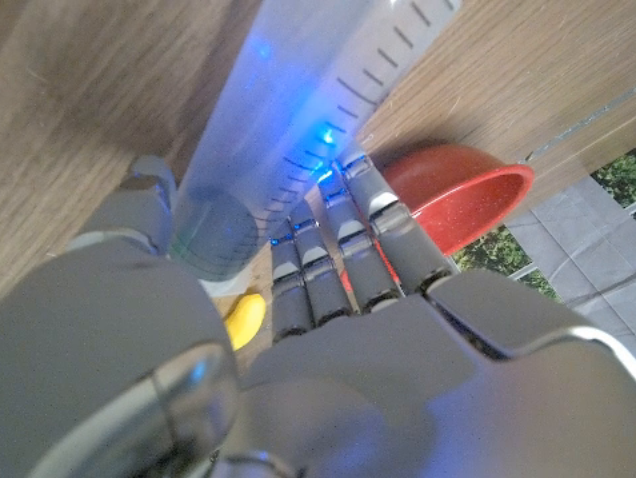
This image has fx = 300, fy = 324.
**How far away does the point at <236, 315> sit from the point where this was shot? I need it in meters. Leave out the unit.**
0.331

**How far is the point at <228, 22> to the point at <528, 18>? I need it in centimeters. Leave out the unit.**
16.0

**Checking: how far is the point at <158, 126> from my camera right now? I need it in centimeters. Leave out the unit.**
13.1

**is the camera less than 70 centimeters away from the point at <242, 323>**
Yes

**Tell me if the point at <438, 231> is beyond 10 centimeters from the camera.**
Yes

